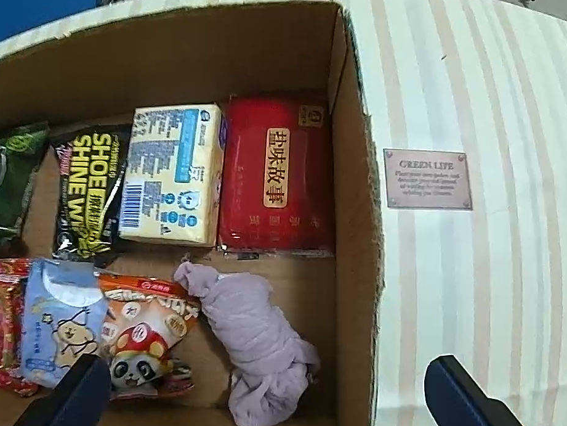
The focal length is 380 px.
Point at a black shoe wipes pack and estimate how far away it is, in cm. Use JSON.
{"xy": [87, 193], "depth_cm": 25.5}
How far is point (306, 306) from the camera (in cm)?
25.5
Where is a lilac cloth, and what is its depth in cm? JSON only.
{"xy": [261, 343], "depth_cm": 21.7}
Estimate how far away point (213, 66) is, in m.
0.232
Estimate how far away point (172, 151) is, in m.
0.227
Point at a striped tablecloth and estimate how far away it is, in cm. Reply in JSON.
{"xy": [545, 200], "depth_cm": 25.7}
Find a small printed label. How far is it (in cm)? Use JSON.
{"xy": [428, 178], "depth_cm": 26.8}
